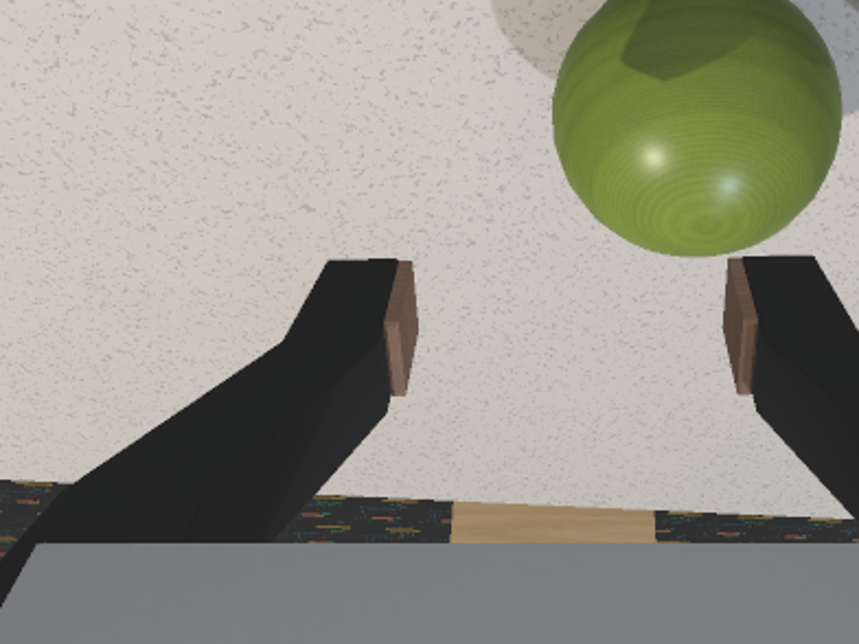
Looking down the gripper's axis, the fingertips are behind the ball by 5.1 centimeters.
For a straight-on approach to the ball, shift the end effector 2.3 centimeters to the right and 0.5 centimeters up.
